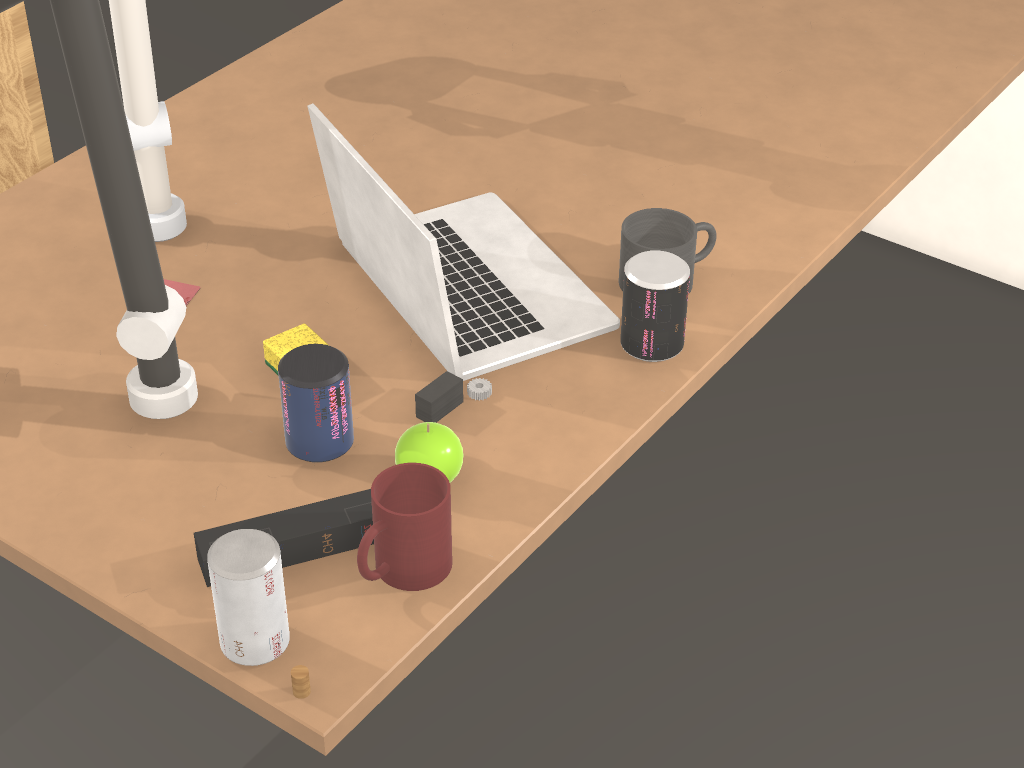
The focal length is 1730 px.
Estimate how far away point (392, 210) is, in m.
1.894
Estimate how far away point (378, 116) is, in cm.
241.9
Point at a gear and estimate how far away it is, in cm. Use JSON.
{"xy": [479, 389], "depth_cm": 193.0}
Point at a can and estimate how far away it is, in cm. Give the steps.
Pixel: (654, 305)
Edges: (651, 361), (658, 251)
Span in the image = sqrt((658 - 651)^2 + (361 - 251)^2) = 110 px
Actual span: about 12.6 cm
Distance = focal length * actual span / span in the image = 1730 * 12.6 / 110 = 198.2 cm
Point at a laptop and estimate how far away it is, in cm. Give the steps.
Pixel: (480, 264)
Edges: (311, 122), (542, 353)
Span in the image = sqrt((542 - 311)^2 + (353 - 122)^2) = 327 px
Actual span: about 39.0 cm
Distance = focal length * actual span / span in the image = 1730 * 39.0 / 327 = 206.3 cm
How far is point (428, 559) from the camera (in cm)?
167.9
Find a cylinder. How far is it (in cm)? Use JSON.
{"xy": [300, 681], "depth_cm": 157.9}
